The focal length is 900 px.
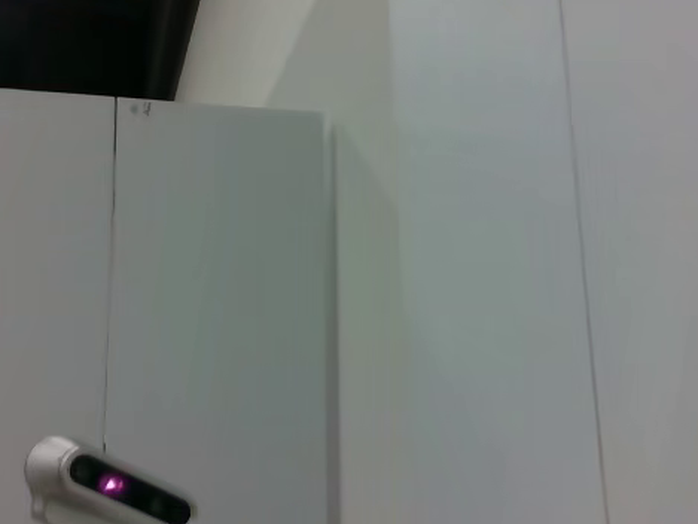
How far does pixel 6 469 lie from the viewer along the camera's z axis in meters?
1.365

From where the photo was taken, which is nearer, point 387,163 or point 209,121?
point 387,163

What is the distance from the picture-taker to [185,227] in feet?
4.867

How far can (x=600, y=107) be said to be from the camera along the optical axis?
0.717 meters

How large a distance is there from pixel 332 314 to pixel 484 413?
0.614 m

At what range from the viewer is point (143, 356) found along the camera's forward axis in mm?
1428

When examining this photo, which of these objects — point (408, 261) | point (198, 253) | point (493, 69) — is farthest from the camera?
point (198, 253)

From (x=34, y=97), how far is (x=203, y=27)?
1.522 m

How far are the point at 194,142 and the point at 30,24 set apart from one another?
2679mm

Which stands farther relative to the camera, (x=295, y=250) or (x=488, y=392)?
(x=295, y=250)

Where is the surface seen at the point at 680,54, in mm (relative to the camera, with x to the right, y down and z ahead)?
(227, -142, 630)

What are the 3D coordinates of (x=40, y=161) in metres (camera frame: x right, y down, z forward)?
(-0.500, -0.163, 1.474)

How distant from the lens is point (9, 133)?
147.7 cm

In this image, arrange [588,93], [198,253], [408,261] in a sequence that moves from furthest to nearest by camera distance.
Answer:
[198,253]
[408,261]
[588,93]

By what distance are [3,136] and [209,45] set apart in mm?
1397

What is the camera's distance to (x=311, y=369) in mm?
1460

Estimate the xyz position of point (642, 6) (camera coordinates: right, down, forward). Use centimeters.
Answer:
(21.4, -18.6, 67.2)

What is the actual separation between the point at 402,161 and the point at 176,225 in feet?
1.689

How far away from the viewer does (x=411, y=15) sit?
1.105 meters

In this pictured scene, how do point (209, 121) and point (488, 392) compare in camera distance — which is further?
point (209, 121)

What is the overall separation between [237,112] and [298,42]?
28.1cm

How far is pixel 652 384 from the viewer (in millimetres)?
643

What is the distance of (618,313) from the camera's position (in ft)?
2.250
